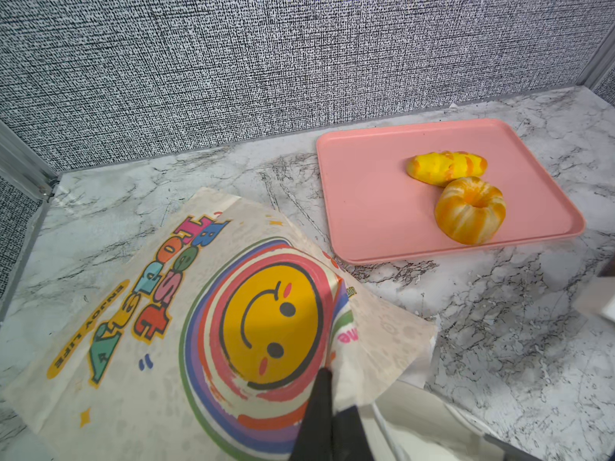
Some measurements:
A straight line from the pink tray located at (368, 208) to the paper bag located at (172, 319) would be 306 mm long.
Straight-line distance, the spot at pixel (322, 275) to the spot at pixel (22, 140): 586 mm.
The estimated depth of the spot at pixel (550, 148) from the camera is 463 mm.
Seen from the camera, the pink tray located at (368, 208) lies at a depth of 397 mm.
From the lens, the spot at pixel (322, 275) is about 141 mm away.
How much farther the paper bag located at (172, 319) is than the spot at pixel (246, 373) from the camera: 38 mm.
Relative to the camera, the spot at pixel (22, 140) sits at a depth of 459 mm.
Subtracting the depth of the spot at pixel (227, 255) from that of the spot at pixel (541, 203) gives 214 mm.
